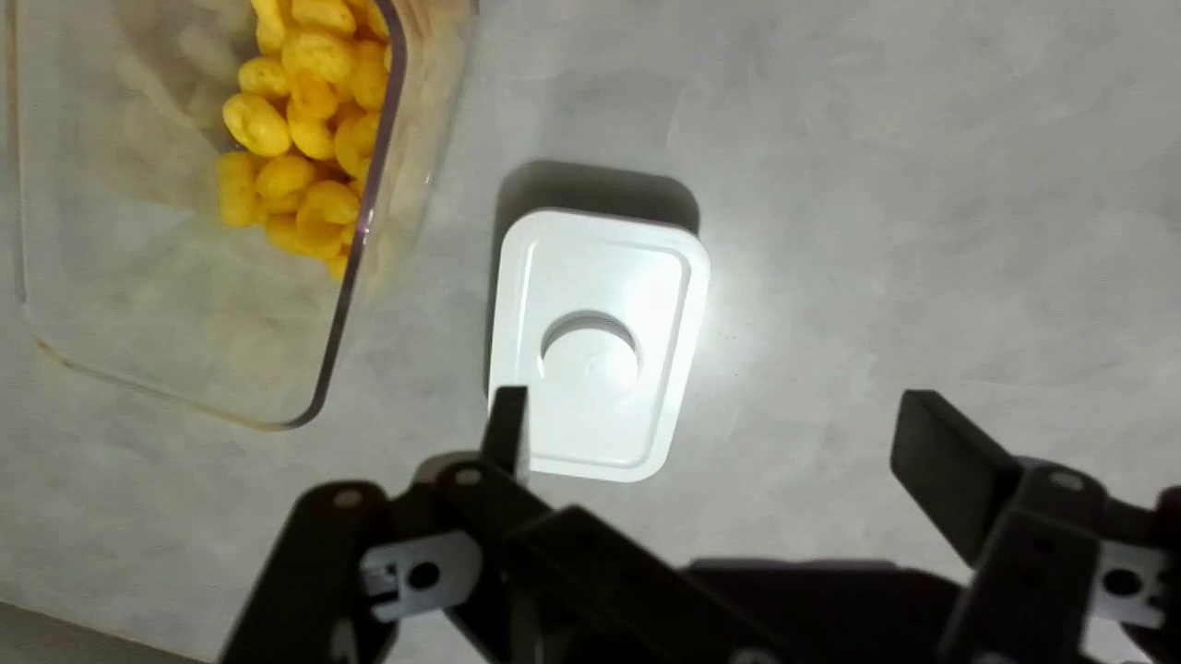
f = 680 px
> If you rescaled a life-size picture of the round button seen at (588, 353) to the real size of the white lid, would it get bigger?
yes
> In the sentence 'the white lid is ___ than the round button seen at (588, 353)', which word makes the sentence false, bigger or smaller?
smaller
